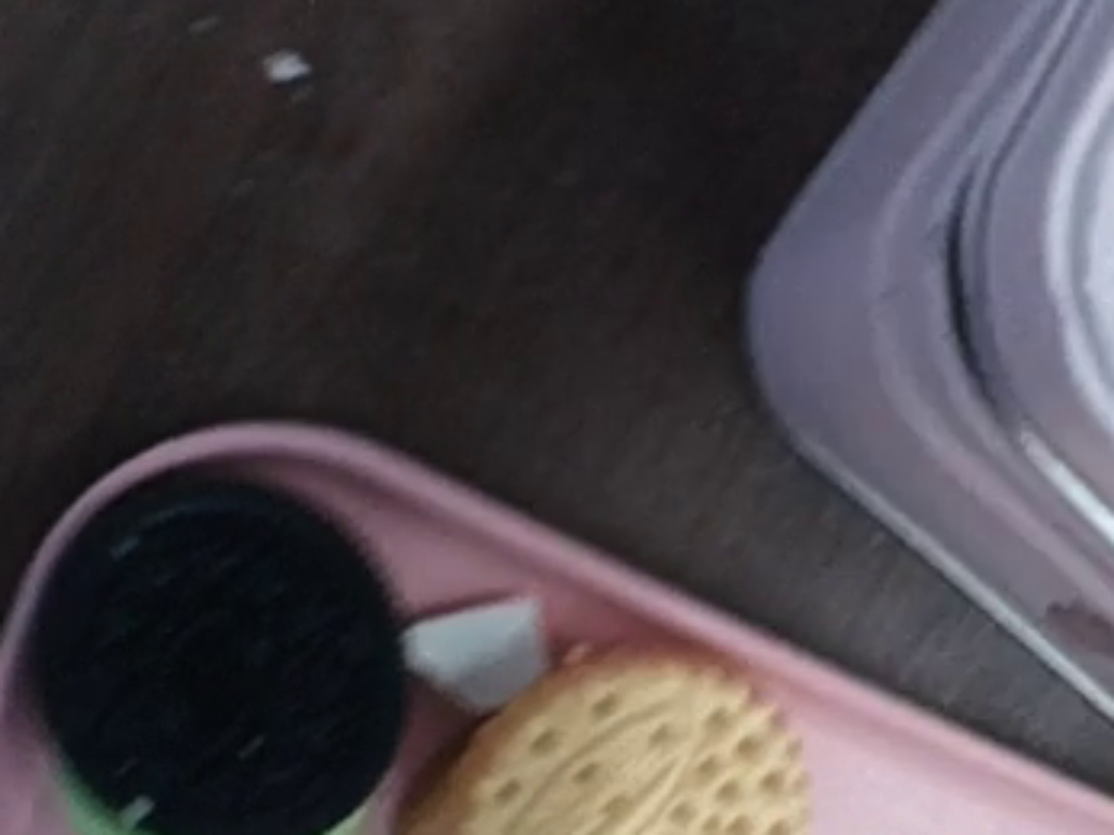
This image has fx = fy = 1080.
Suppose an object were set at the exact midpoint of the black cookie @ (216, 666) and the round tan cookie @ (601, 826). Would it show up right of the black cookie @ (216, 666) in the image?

yes

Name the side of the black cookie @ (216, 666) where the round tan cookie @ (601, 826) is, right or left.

right

